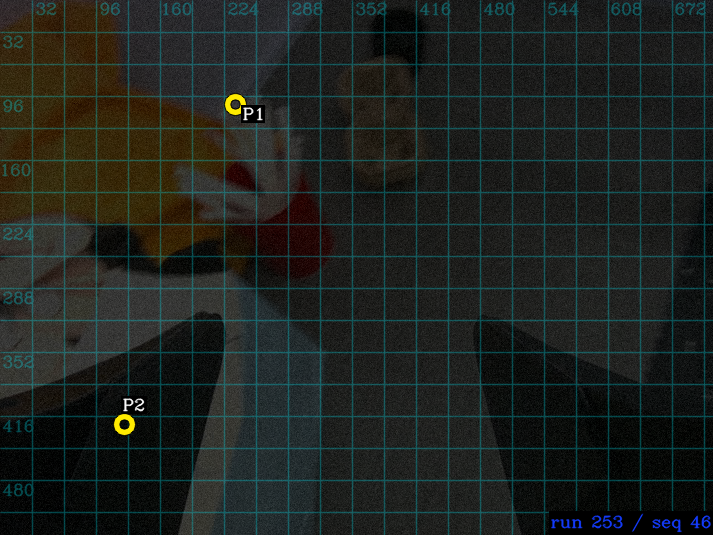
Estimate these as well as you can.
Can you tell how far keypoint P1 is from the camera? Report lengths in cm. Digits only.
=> 48.7
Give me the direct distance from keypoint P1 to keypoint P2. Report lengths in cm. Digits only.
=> 46.5
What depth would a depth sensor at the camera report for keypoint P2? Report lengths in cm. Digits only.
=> 8.6
